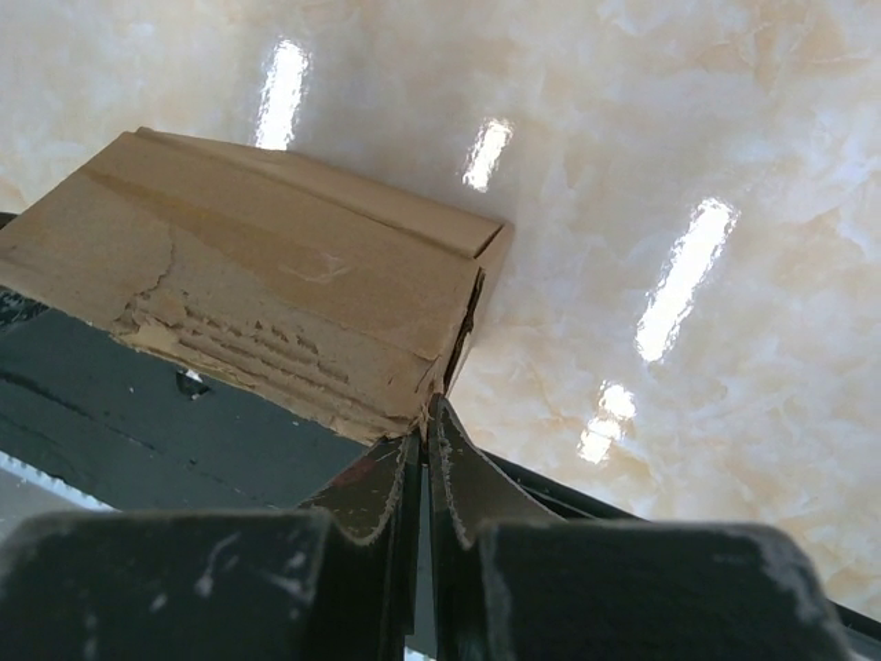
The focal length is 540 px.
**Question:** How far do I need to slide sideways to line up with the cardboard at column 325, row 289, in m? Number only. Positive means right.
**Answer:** -0.023

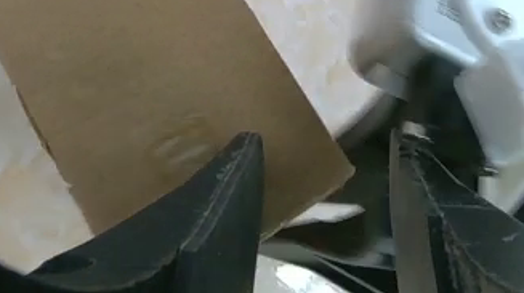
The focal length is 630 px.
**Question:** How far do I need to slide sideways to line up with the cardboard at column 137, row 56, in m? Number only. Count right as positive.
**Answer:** -0.049

